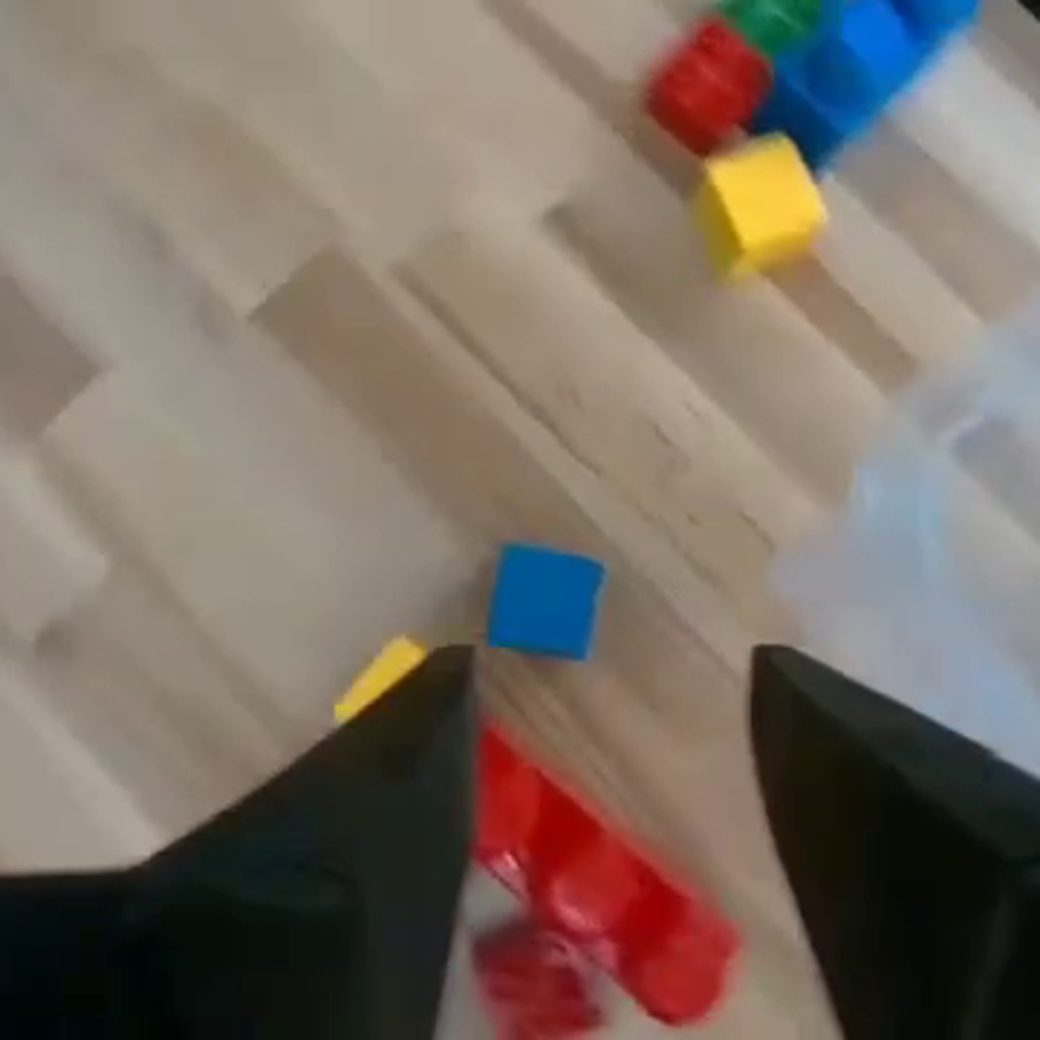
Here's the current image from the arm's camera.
Operator: If the image were flipped top-to-bottom, would the blue cube at pixel (550, 582) lie to the right or left of the yellow cube at pixel (761, 212)?
Robot: Left.
Operator: Which direction, left or right, would you tug the yellow cube at pixel (761, 212) to get it nearer the middle of the image?
Robot: Left.
